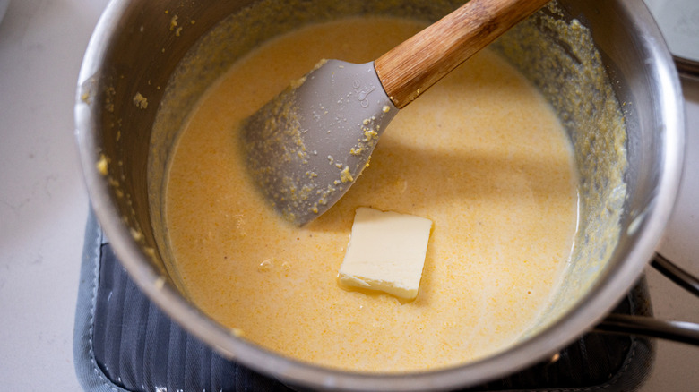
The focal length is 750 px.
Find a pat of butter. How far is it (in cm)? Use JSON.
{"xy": [386, 252], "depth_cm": 29.0}
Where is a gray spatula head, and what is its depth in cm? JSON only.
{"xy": [316, 137], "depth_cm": 29.7}
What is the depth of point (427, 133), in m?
0.325
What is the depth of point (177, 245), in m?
0.303
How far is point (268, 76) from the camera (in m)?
0.340
